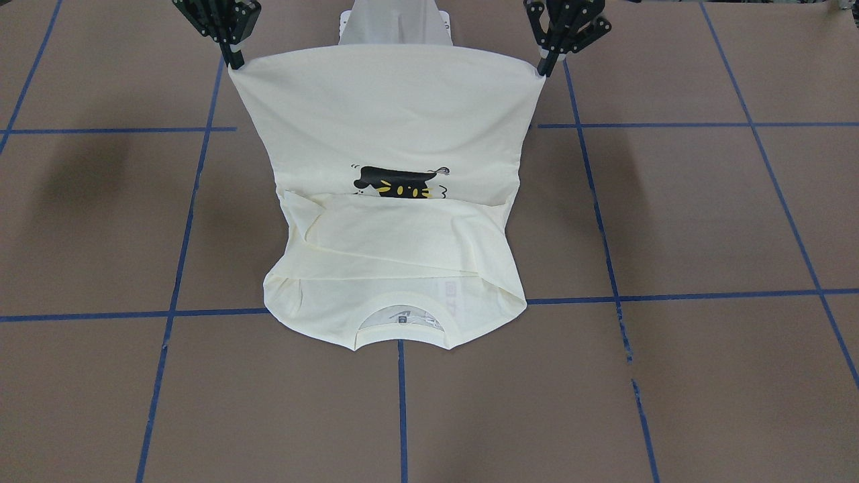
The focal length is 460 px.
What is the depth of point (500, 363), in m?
0.792
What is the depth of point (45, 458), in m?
0.704
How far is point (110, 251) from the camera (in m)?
0.846
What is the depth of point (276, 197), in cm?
90.4
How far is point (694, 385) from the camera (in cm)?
79.1
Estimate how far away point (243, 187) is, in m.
0.919
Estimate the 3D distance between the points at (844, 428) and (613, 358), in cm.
39.5
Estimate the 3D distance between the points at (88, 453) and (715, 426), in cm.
99.6
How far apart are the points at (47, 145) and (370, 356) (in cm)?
78.3
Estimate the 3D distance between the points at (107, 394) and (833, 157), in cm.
149.3
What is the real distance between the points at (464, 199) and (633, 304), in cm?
36.7
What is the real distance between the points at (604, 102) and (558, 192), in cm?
27.9
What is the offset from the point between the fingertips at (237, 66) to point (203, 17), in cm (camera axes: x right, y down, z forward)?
-1.8, -4.1, -6.3
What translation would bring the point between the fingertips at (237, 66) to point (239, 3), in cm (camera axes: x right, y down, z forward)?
3.8, -4.9, -8.4
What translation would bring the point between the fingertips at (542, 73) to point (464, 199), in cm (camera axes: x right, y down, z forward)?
-10.3, 17.0, 20.2
